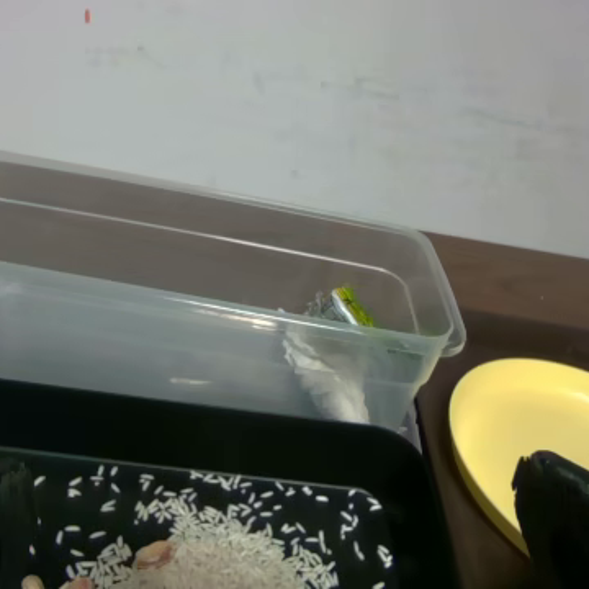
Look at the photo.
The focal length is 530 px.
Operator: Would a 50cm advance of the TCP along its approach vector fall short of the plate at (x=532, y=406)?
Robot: No.
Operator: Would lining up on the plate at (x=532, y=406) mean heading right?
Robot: Yes.
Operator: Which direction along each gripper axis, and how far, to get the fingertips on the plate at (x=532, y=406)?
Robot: 18.5cm to the right / 16.4cm down / 23.2cm forward.
